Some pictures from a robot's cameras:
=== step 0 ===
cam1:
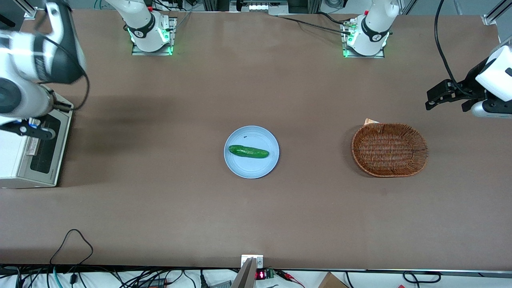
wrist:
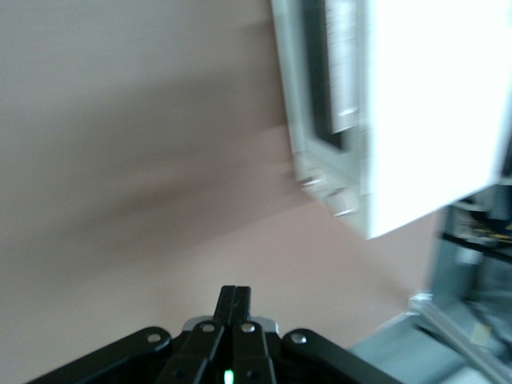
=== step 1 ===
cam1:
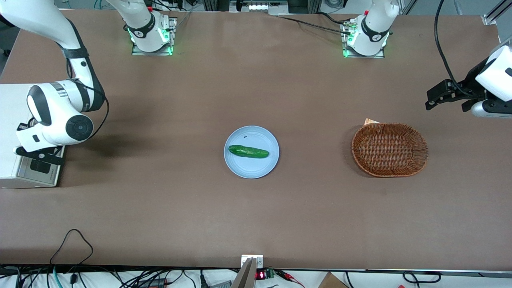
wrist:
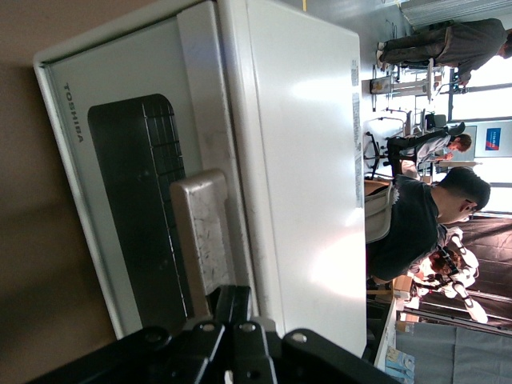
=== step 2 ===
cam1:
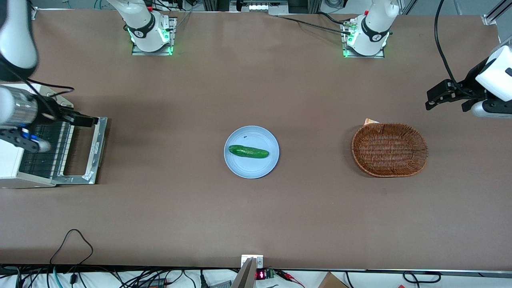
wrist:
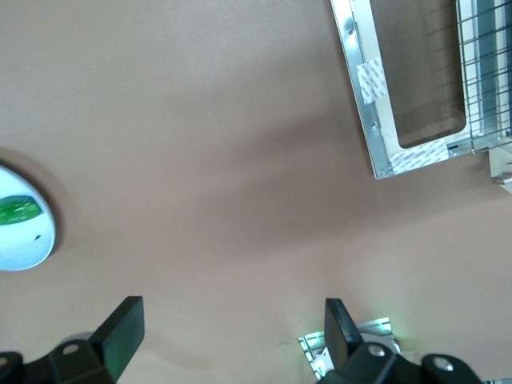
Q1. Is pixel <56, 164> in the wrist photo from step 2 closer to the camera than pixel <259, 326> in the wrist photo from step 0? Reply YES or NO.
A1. NO

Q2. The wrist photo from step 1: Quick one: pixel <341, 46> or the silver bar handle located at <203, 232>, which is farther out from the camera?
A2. pixel <341, 46>

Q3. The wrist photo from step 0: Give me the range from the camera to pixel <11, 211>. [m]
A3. 0.390 m

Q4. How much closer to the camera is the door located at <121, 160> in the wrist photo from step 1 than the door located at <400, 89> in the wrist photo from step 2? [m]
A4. 0.184 m

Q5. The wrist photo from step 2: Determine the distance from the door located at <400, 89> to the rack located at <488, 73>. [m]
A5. 0.100 m

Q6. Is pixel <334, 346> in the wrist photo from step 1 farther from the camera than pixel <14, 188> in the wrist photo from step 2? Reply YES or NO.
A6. NO

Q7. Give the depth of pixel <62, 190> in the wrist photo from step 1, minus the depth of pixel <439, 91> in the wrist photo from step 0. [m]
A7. -0.046 m

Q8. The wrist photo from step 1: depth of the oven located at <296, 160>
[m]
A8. 0.188 m

